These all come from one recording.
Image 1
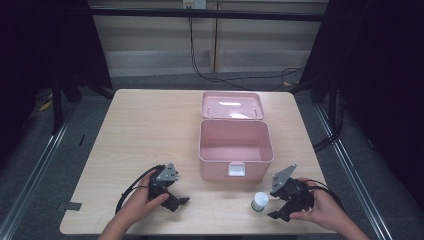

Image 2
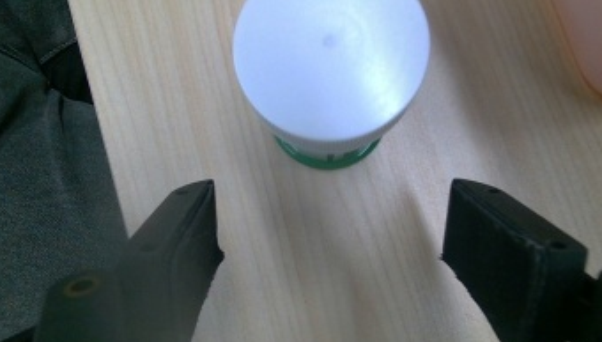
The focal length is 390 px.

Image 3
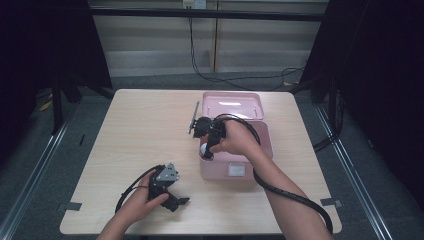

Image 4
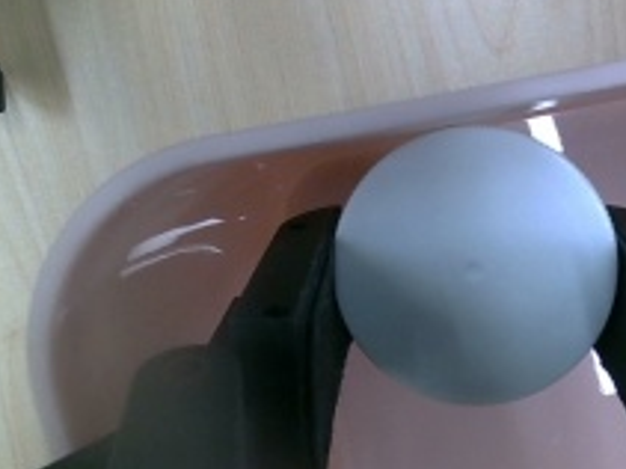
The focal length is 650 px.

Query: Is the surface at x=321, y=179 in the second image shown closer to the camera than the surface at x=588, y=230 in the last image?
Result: nope
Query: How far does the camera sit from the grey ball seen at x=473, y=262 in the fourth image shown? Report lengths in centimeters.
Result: approximately 8.5 cm
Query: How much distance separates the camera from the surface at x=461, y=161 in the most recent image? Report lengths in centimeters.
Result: approximately 8.7 cm
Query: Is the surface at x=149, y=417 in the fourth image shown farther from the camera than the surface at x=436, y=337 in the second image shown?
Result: nope
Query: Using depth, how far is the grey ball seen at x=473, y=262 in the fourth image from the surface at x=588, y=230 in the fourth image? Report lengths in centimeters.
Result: approximately 1.6 cm
